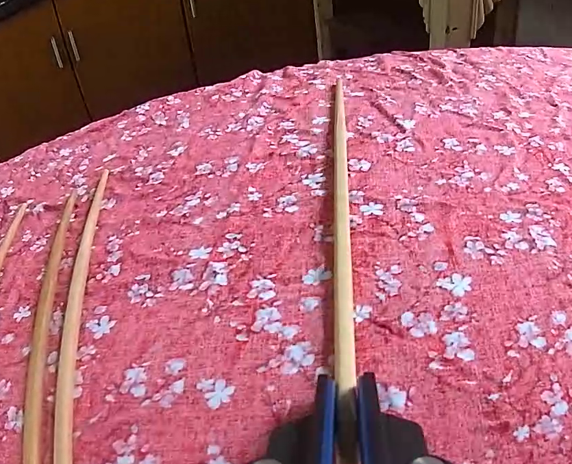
What is the distance between the camera and the spot at pixel (259, 371)?
1: 7.3 cm
2: 13.2 cm
3: 4.0 cm
Answer: 2
Can you tell me whether the spot at pixel (151, 96) or the spot at pixel (85, 414) is closer to the camera?
1: the spot at pixel (151, 96)
2: the spot at pixel (85, 414)
Answer: 2
How far from the camera would you say the spot at pixel (375, 235) is?
1: 17.2 cm
2: 24.3 cm
Answer: 1
I'm trying to tell which is farther from the camera, the spot at pixel (162, 63) or the spot at pixel (80, 452).
1: the spot at pixel (162, 63)
2: the spot at pixel (80, 452)
Answer: 1
distance camera the spot at pixel (85, 114)
1: 31.3 cm
2: 77.5 cm
3: 49.2 cm
4: 121.9 cm
Answer: 4
